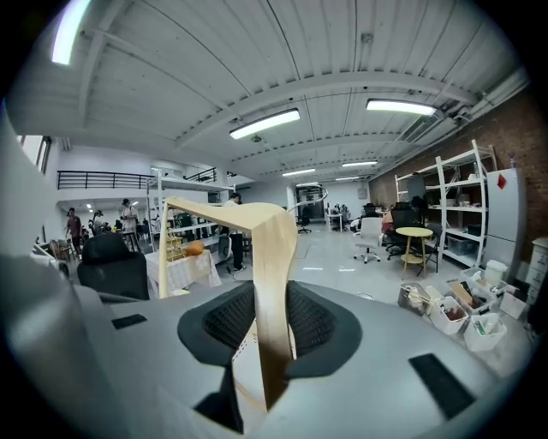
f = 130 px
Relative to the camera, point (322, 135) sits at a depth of 2.7 metres.
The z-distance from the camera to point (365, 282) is 1.7 metres.
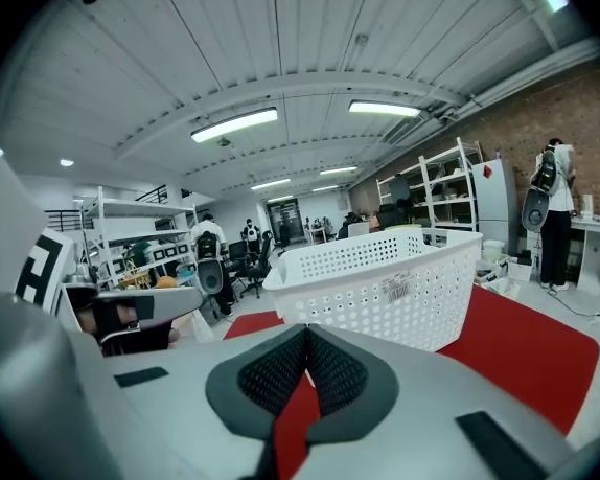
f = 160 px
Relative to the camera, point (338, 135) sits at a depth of 3.2 metres.
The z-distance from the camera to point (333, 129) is 3.0 metres.
